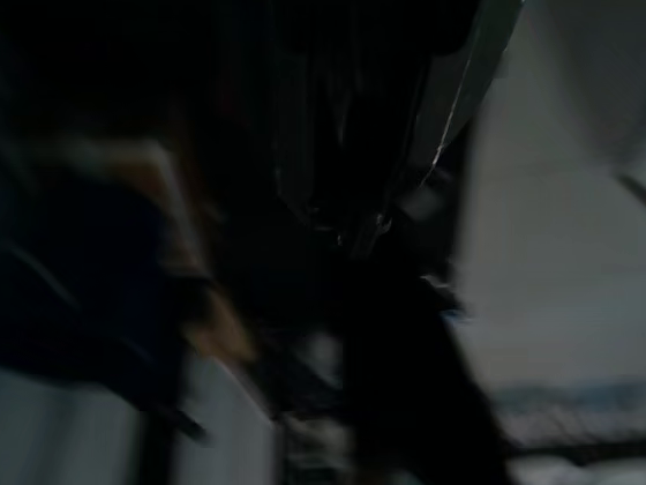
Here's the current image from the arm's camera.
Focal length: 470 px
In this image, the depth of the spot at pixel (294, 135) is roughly 7.8 cm.
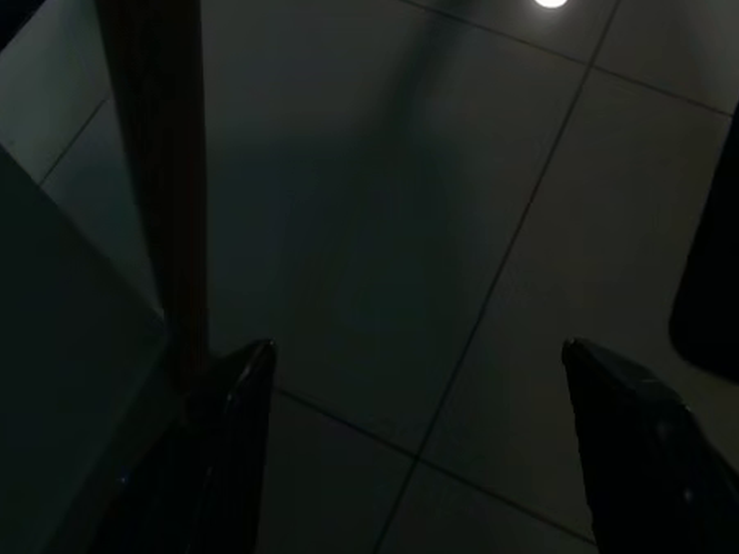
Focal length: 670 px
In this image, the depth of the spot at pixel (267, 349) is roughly 11.1 cm.
